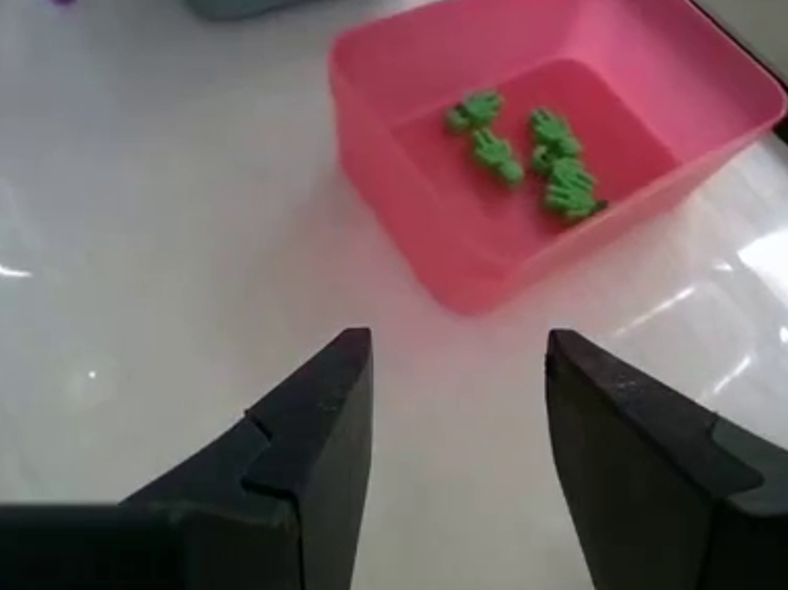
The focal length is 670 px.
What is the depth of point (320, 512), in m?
0.07
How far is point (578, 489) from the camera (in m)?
0.09
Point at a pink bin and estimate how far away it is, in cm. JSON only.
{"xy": [580, 116], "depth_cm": 37.0}
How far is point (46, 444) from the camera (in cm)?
24.6
